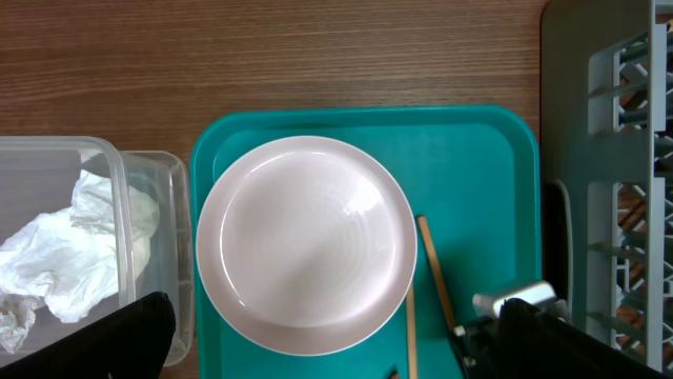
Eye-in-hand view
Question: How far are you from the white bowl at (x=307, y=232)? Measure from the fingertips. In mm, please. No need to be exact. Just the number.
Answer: 212

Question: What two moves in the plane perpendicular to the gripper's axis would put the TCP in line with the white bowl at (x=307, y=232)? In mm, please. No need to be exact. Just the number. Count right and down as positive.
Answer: (-27, 95)

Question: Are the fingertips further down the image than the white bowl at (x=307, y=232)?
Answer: yes

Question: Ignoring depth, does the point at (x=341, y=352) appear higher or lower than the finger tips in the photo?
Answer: lower

